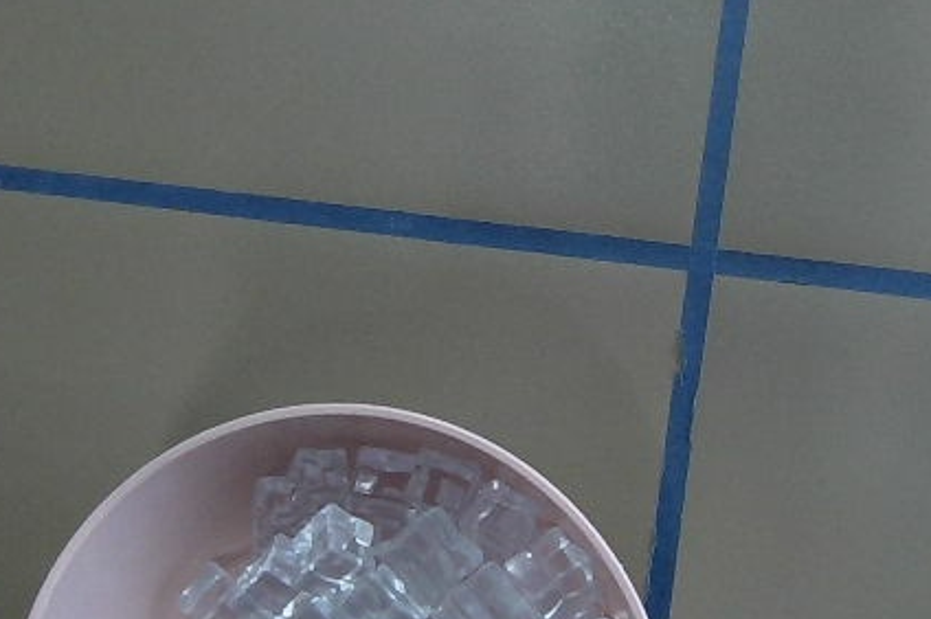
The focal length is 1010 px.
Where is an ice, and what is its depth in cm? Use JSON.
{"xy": [431, 556], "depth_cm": 33.7}
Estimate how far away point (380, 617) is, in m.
0.339
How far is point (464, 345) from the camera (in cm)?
40.2
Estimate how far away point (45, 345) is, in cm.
41.4
